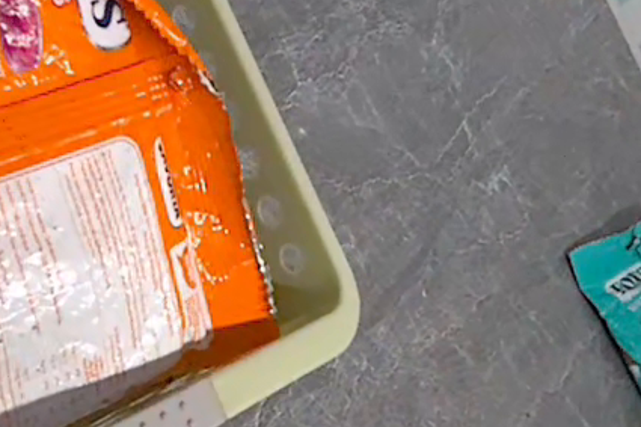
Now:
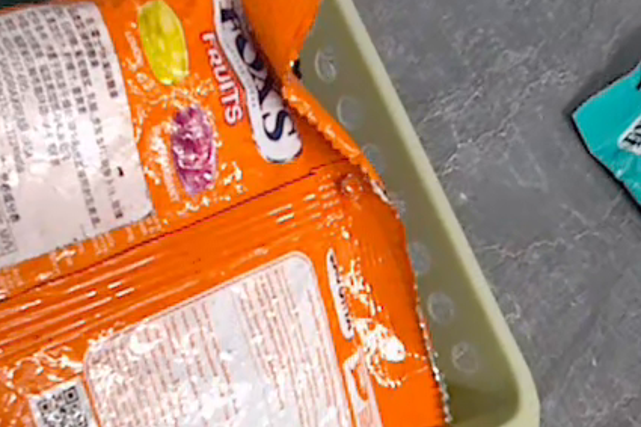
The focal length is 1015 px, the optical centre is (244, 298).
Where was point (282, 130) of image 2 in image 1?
[111, 18]
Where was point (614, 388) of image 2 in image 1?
[442, 318]
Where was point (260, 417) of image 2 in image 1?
[86, 295]
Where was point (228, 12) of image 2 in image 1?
out of view
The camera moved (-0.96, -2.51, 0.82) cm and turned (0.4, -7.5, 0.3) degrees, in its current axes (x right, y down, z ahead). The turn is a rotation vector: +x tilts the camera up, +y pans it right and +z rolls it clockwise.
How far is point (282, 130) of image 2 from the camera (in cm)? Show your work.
Match in image 1: (111, 18)
Lens distortion: small, but non-square pixels can throw off triangulation
Estimated depth ~ 24.2 cm
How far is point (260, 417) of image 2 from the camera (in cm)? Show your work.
Match in image 1: (86, 295)
Lens distortion: small, but non-square pixels can throw off triangulation
Estimated depth ~ 23.5 cm
